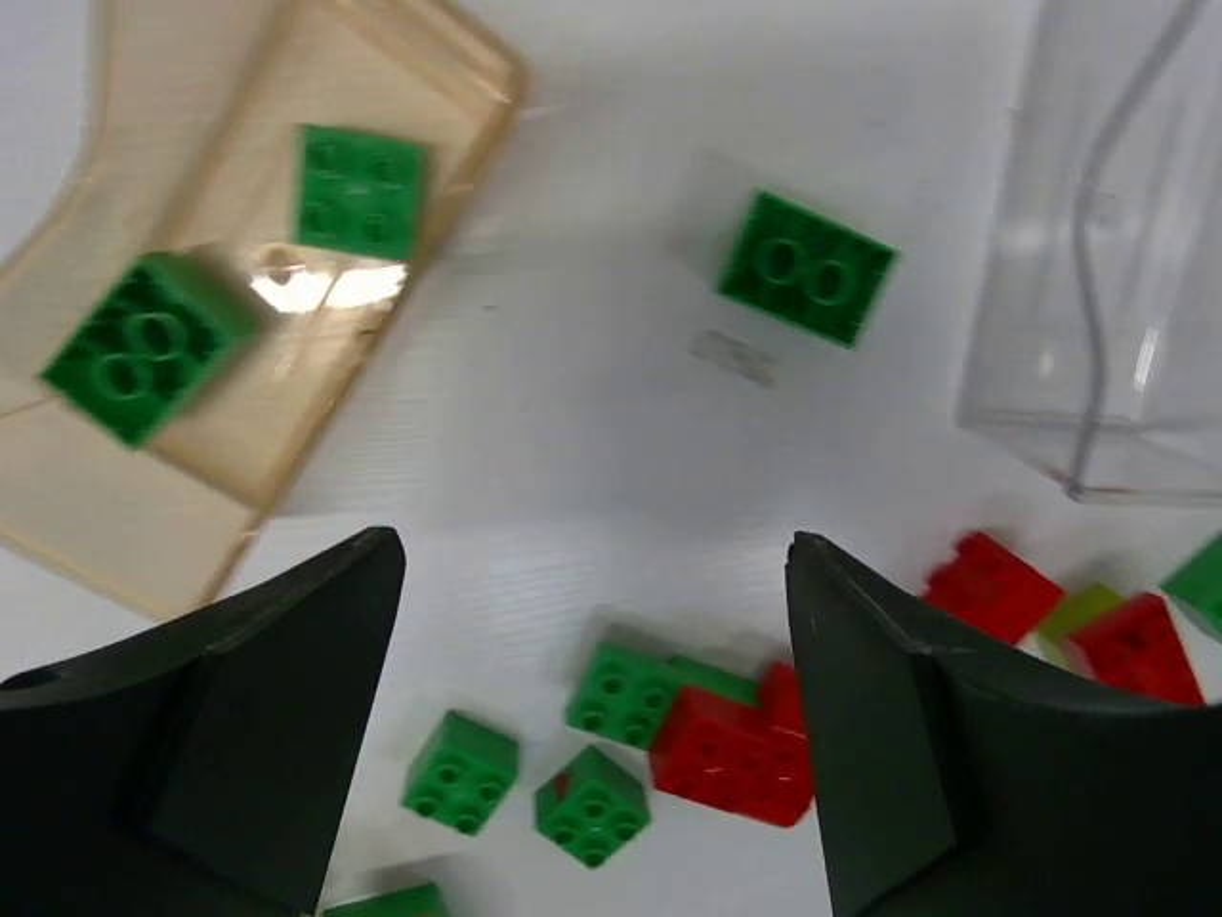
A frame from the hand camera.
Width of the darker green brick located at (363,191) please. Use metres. 0.032 meters
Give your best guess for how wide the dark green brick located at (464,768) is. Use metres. 0.035 meters
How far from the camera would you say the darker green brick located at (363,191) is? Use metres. 0.201 meters
